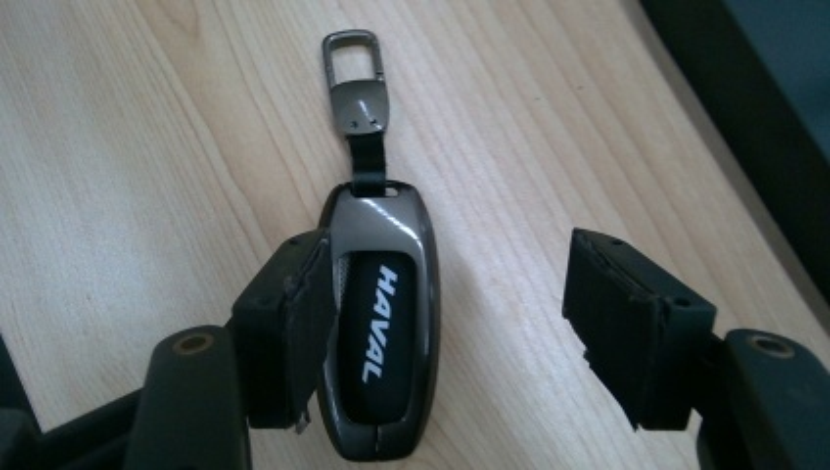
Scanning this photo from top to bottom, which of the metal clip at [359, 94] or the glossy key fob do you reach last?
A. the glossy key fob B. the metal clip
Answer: A. the glossy key fob
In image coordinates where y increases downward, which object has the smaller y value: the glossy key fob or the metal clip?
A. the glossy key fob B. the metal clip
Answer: B. the metal clip
